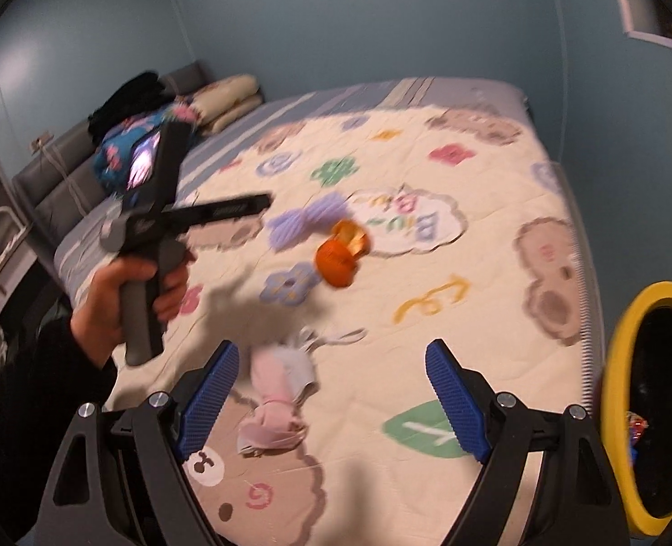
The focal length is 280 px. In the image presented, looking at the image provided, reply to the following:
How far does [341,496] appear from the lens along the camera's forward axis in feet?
0.507

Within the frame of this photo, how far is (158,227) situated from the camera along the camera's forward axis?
0.182m

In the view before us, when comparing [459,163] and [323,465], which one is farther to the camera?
[459,163]

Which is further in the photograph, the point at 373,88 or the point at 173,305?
the point at 373,88

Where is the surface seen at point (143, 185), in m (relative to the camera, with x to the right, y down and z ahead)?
(-0.161, -0.072, 0.183)

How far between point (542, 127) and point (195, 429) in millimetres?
1844

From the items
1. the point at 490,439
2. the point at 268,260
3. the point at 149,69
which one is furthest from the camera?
the point at 149,69

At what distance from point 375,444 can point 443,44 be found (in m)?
1.729

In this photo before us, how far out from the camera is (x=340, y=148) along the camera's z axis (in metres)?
0.582

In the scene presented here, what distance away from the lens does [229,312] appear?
336mm

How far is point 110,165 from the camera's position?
0.985 meters

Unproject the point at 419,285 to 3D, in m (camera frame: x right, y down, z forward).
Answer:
(0.087, 0.014, 0.282)

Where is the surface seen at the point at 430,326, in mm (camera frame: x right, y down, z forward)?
(87, 50, 244)

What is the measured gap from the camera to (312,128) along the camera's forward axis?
73.0 cm

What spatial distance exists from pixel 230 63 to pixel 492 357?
2.475 metres

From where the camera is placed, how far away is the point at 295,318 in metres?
0.301

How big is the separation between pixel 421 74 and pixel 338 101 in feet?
1.933

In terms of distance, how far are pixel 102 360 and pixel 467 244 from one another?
408 millimetres

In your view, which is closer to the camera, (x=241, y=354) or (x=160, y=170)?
(x=160, y=170)

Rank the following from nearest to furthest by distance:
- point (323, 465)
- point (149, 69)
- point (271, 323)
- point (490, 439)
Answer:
point (490, 439)
point (323, 465)
point (271, 323)
point (149, 69)

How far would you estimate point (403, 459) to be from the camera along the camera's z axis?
167 millimetres

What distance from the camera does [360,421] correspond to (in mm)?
201

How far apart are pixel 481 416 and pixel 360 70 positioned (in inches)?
73.65
